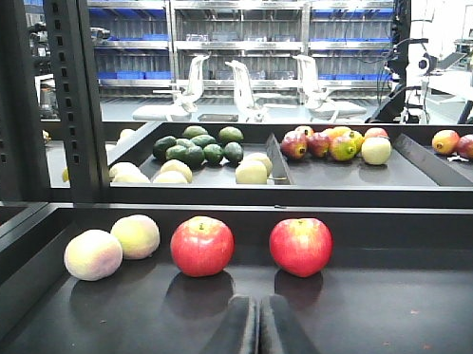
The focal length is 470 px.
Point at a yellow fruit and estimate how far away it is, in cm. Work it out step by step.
Location: (138, 232)
Edges: (127, 216), (148, 255)
Size in pixels = sqrt((148 - 127)**2 + (255 - 216)**2) = 44 px
True size ~ 7.4 cm
Depth = focal length * true size / size in pixels = 470 * 7.4 / 44 = 79.0 cm
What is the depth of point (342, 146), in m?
1.34
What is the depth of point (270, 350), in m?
0.09
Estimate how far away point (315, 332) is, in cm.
59.9
